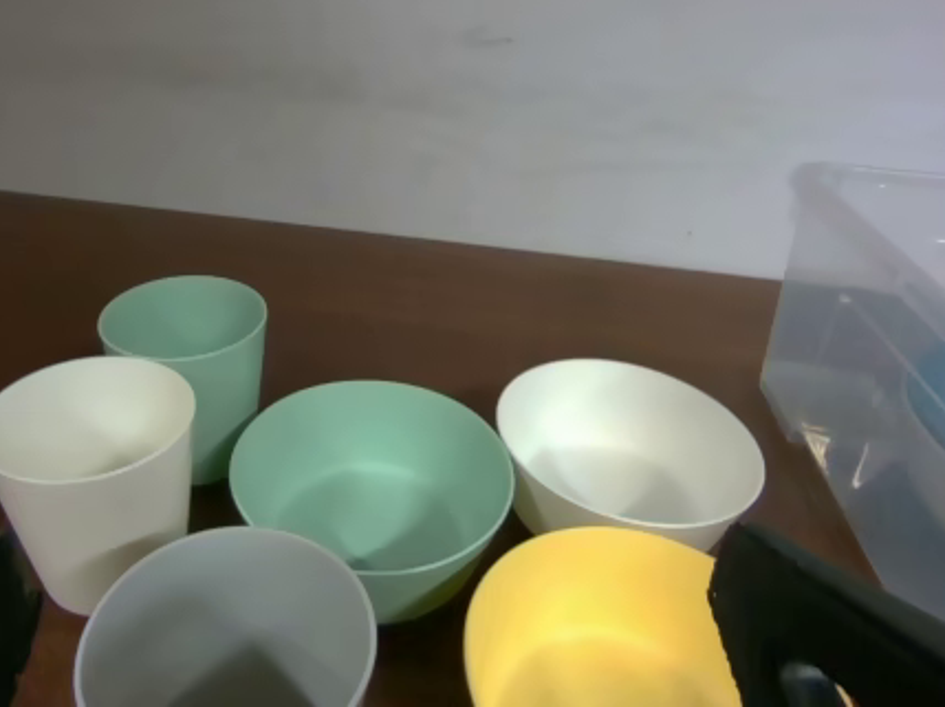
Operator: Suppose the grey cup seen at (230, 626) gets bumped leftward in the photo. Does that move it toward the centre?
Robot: No
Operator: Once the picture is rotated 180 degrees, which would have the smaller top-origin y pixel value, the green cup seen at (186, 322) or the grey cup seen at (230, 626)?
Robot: The grey cup
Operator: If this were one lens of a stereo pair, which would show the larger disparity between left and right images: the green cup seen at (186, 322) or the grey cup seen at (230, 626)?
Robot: The grey cup
